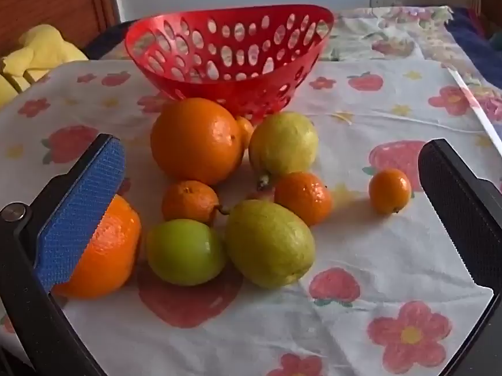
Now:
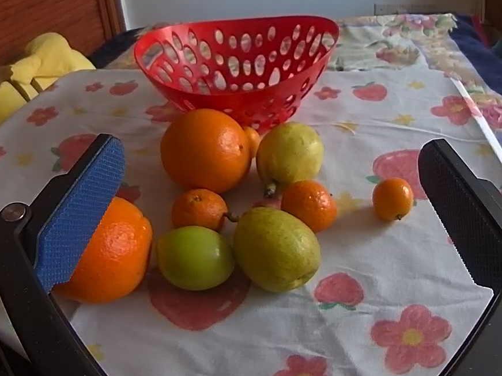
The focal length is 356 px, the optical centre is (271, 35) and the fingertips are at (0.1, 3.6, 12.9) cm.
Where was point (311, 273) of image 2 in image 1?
[305, 268]
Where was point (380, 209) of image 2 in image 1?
[377, 201]
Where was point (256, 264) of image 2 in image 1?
[248, 259]
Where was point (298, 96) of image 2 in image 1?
[292, 85]
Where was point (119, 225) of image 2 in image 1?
[106, 218]
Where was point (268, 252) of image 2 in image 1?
[260, 247]
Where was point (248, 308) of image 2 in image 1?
[240, 305]
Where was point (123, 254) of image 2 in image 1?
[109, 247]
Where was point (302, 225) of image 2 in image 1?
[296, 218]
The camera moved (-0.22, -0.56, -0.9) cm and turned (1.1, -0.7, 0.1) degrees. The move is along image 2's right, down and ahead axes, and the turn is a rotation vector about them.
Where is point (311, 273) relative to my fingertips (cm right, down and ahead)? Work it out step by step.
Same point in image 1: (305, 268)
Lens distortion: too large to triangulate
Depth by eye ~ 19.8 cm
Right of the camera ~ 2.7 cm
Down from the camera ~ 15.9 cm
From the fingertips = (right, down, depth) - fingertips = (2.7, 15.9, 19.8) - (0.1, 3.6, 12.9) = (2.6, 12.3, 6.9) cm
Between the fingers? no
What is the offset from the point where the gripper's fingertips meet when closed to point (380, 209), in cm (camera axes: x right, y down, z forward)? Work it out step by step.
Same point in image 1: (377, 201)
Lens distortion: too large to triangulate
Depth by eye ~ 25.9 cm
Right of the camera ~ 9.0 cm
Down from the camera ~ 14.4 cm
From the fingertips = (right, down, depth) - fingertips = (9.0, 14.4, 25.9) - (0.1, 3.6, 12.9) = (8.9, 10.8, 13.0) cm
Between the fingers? no
